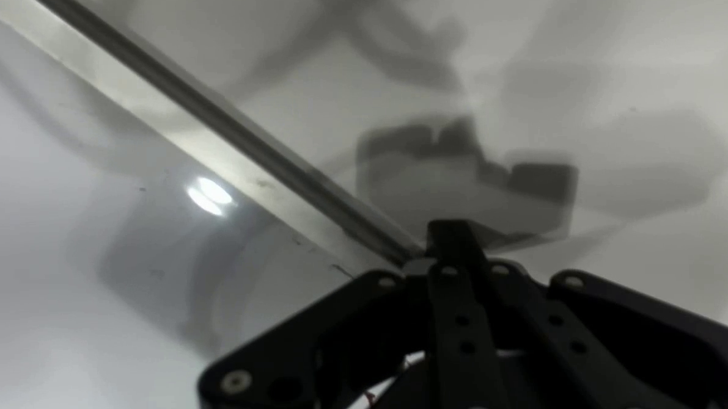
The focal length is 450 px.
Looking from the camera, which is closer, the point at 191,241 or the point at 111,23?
the point at 111,23

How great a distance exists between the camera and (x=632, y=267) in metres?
0.169

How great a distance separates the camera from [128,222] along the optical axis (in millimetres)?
157

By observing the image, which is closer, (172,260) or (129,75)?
(129,75)

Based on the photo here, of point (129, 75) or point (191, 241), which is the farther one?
point (191, 241)

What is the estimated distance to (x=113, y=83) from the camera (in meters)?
0.138

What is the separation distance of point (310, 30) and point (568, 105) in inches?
3.46

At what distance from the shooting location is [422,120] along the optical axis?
0.149 m

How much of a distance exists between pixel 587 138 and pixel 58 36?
17.1cm

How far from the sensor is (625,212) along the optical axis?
0.532 feet

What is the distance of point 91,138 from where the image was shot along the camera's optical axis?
5.80 inches

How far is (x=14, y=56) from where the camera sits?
137 mm

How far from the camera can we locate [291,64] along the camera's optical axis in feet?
0.466

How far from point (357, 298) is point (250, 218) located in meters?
0.063

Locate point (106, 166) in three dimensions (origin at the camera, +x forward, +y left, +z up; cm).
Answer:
(15.1, 8.7, 1.3)

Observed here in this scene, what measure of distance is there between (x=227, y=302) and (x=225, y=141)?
0.063 meters

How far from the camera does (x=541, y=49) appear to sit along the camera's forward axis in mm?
143

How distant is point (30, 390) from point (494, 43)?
8.47 inches

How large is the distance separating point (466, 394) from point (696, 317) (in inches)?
2.74

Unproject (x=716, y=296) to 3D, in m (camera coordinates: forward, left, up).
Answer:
(0.173, -0.136, -0.036)

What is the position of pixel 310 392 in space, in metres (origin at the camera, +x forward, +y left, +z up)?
(0.086, 0.010, -0.036)
